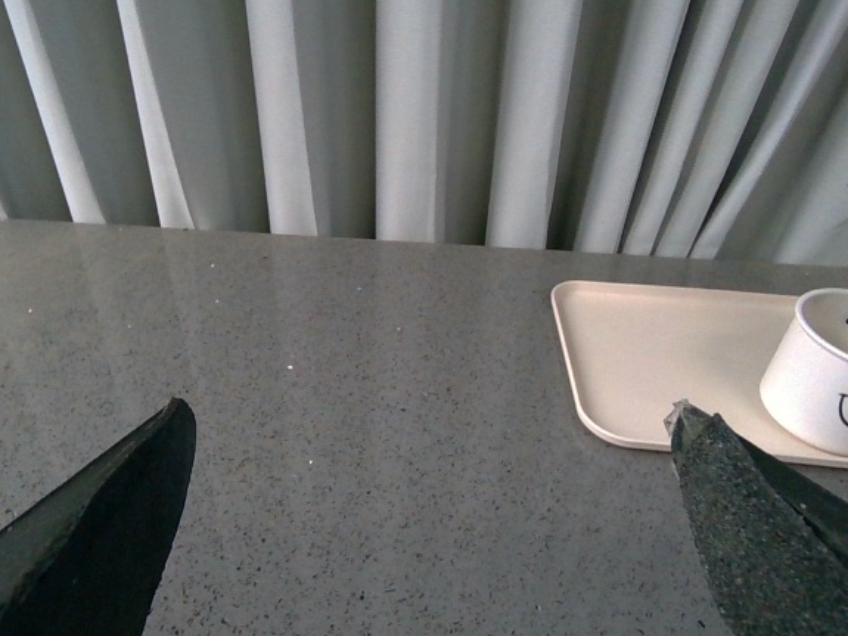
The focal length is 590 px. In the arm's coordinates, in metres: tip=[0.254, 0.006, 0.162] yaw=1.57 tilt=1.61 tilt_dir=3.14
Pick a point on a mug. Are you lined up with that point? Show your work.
Mug: pixel (813, 385)
Where the gripper would land if lowered straight down: below the picture
Offset right in the picture ~ 0.291 m
Offset up in the picture ~ 0.235 m
Picture right, in the arm's axes = (cos(yaw), sin(yaw)) = (cos(1.57), sin(1.57)) = (0.001, 1.000)
Picture up, in the arm's axes = (-sin(yaw), cos(yaw)) = (-1.000, 0.001)
Move = offset right * picture right + offset up * picture up = 0.291 * (0.001, 1.000) + 0.235 * (-1.000, 0.001) = (-0.235, 0.291) m
Target = tip + move = (0.254, 0.006) + (-0.235, 0.291) = (0.019, 0.297) m
Length of the move = sqrt((-0.235)**2 + 0.291**2) = 0.374 m
Lined up (within 0.02 m)? 0.374 >= 0.02, so no
